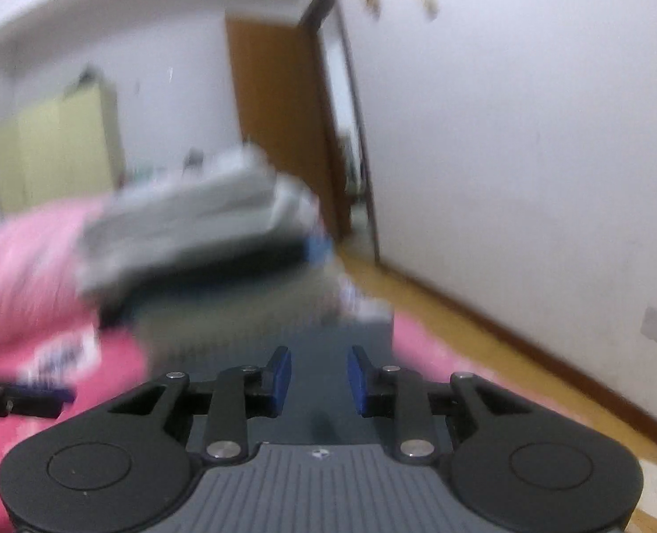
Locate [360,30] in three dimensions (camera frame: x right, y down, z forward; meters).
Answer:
(0.120, -0.845, 0.974)

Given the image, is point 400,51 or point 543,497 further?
point 400,51

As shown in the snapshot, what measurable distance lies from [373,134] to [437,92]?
1.333 feet

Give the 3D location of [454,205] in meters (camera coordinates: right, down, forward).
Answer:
(0.420, -0.206, 1.050)

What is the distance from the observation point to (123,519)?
0.034 m

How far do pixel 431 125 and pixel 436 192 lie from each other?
24.1cm

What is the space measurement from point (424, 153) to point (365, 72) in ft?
1.251

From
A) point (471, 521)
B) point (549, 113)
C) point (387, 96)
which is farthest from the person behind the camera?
point (387, 96)

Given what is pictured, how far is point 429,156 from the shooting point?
104.6 centimetres

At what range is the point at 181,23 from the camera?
69.63 inches

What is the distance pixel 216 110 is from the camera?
2065 mm

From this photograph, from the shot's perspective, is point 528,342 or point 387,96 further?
point 387,96

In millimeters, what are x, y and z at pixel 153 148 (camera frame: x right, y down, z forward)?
(-1232, -843, 2030)

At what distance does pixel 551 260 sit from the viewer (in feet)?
2.543

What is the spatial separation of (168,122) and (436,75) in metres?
1.913

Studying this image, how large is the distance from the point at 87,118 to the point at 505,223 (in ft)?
8.145

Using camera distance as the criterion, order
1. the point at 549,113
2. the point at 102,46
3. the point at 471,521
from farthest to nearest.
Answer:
the point at 102,46 → the point at 549,113 → the point at 471,521

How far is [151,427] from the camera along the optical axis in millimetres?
60

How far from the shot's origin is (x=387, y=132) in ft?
3.853

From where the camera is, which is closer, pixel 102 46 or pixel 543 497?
pixel 543 497

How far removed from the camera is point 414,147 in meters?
1.088

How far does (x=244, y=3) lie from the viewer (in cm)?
183.6

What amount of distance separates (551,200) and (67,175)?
2638 mm
